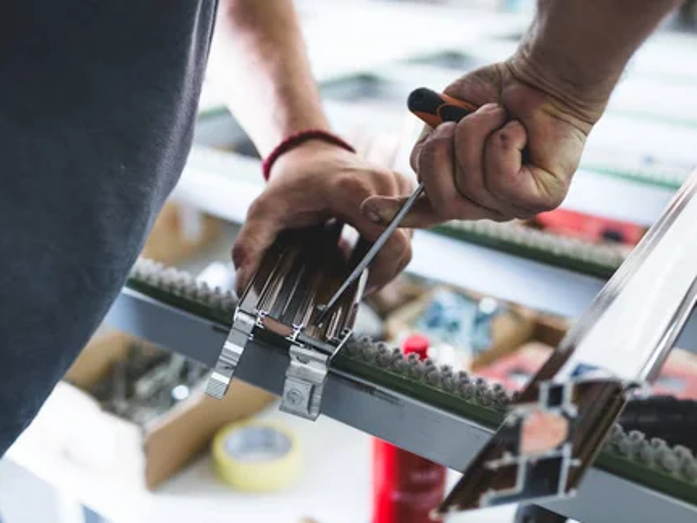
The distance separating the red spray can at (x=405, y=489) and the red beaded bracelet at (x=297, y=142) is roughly 32.8 centimeters.
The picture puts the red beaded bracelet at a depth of 91.9 centimeters.
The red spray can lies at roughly 98.7 centimeters from the camera.
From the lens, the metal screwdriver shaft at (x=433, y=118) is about 76.2 centimeters away.
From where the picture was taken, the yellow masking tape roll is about 115.0 centimeters away.
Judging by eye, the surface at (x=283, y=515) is 105.5 centimeters from the camera.
